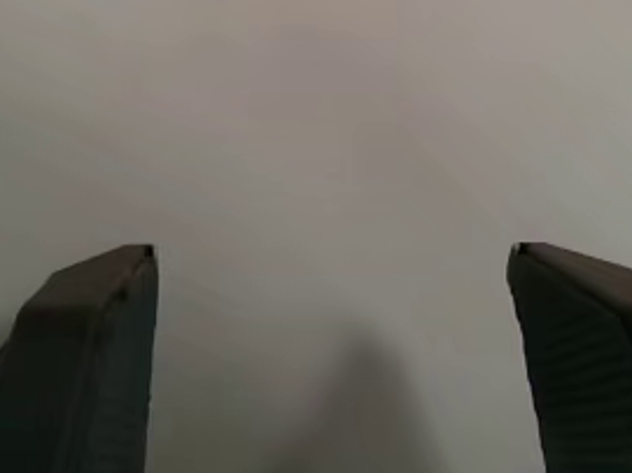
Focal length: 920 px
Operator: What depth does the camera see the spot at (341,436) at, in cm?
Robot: 10.5 cm
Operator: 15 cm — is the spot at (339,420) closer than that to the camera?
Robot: yes
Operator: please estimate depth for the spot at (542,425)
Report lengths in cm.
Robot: 9.4 cm
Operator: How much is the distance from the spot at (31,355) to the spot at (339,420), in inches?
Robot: 1.7 in
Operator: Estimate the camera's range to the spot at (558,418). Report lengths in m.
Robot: 0.089 m
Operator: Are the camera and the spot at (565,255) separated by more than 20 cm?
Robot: no
